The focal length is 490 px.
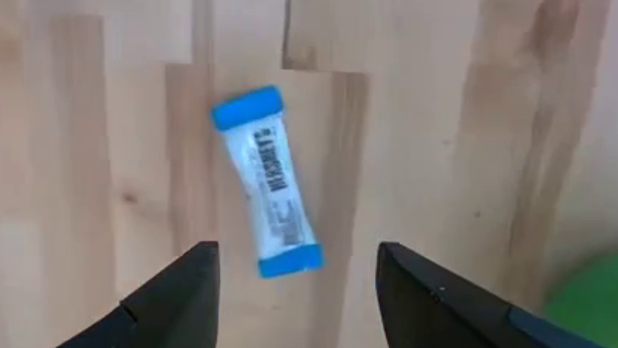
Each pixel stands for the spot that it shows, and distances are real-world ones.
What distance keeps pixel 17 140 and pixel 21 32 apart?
0.057m

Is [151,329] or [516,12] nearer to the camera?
[151,329]

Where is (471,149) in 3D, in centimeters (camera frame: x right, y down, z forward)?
(7.9, -1.2, 25.0)

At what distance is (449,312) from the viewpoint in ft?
0.254

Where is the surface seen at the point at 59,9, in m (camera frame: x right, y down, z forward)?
(-0.121, -0.080, 0.227)

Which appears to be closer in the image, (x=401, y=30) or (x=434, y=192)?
(x=401, y=30)

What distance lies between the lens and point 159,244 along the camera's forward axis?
265mm

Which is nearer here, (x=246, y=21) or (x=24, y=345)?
(x=246, y=21)

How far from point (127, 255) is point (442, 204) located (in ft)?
0.569

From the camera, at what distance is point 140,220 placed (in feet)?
0.856

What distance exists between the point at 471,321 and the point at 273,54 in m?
0.185

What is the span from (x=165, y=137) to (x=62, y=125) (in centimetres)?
5.5

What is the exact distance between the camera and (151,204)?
25.8cm

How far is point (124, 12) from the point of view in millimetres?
228

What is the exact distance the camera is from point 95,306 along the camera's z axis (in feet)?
0.911

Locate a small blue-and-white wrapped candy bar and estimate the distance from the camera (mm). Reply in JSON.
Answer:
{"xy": [267, 183], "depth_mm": 239}

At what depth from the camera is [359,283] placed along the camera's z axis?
27.3cm

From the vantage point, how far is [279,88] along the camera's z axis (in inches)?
9.44
